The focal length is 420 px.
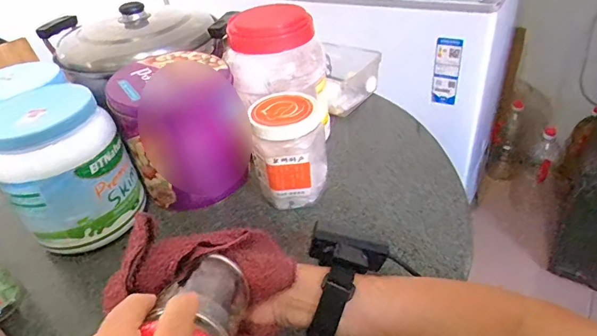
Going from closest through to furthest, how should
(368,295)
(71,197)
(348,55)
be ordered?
(368,295) < (71,197) < (348,55)

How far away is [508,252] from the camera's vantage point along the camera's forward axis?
1385mm

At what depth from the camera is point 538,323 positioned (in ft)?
1.064

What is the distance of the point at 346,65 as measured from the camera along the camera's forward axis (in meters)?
0.778

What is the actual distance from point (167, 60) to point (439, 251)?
0.420 m

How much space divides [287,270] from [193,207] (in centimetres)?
26.2

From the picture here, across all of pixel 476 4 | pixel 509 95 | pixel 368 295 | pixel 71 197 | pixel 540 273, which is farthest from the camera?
pixel 509 95

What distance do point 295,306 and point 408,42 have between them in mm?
907

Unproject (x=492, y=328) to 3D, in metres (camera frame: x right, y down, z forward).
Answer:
(0.152, 0.126, 0.328)

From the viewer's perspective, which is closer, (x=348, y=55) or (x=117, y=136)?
(x=117, y=136)

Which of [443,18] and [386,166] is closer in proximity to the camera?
[386,166]

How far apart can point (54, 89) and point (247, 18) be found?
247 mm

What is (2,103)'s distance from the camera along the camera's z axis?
1.485ft

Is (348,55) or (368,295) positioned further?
(348,55)

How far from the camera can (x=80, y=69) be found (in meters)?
0.609

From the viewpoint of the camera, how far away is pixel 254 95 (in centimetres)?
56.5

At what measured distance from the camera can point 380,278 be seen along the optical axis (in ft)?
1.178

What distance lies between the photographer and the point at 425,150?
23.44 inches

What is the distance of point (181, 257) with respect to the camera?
295mm

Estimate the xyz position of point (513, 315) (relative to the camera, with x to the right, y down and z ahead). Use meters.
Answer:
(0.170, 0.117, 0.331)

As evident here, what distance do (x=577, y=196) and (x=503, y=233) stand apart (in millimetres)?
301

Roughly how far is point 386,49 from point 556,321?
0.944 m

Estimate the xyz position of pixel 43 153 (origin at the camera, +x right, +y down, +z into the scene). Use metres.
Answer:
(-0.277, -0.016, 0.455)
